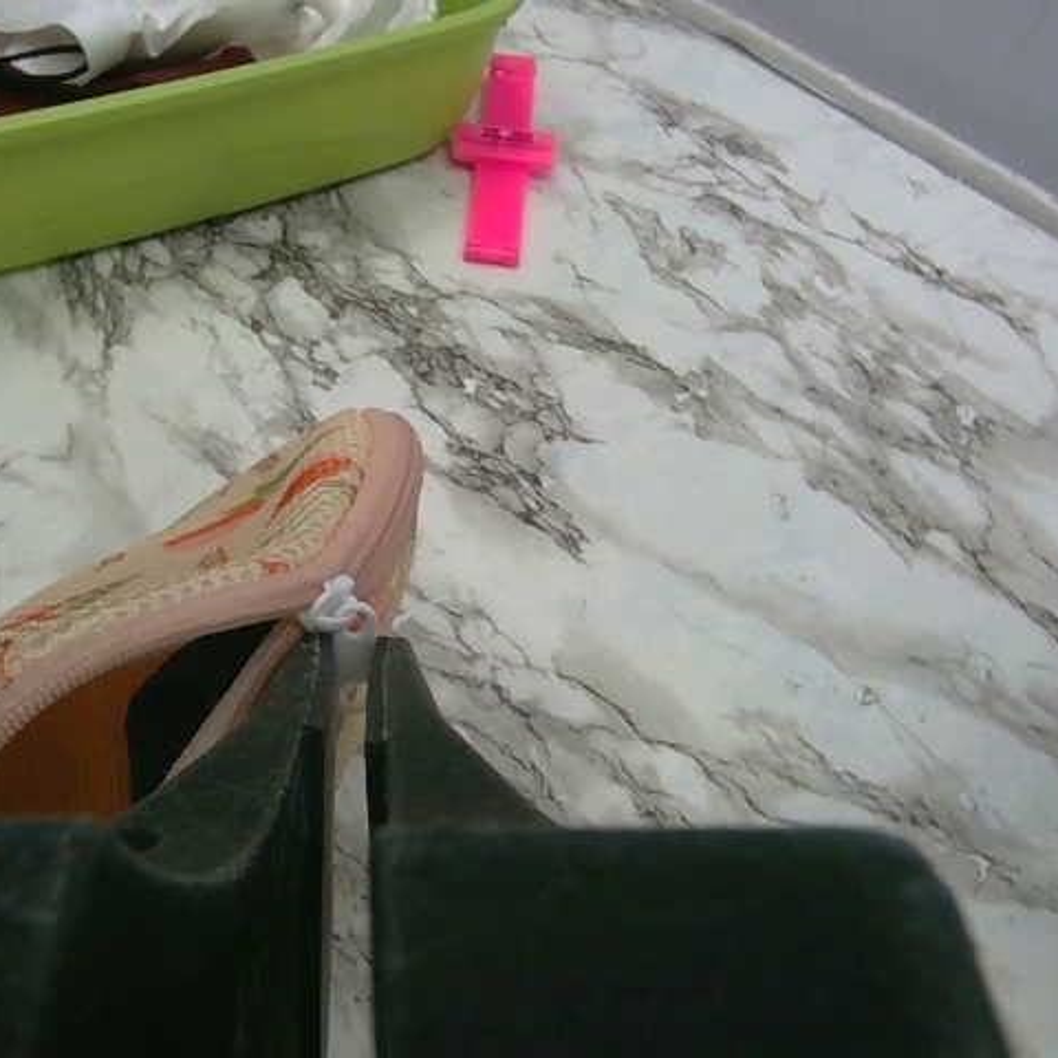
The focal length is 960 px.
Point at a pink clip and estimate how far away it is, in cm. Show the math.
Position in the image: (505, 153)
Edge pixels: (455, 160), (552, 160)
Apparent size = 552 − 455 = 97 px
True size ≈ 4.7 cm
Distance from the camera = focal length × true size ÷ apparent size = 960 × 4.7 ÷ 97 = 46.5 cm
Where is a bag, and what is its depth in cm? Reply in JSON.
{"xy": [12, 726], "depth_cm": 11.6}
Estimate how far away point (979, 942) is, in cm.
26.8
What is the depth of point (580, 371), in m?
0.394
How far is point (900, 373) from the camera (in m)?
0.402
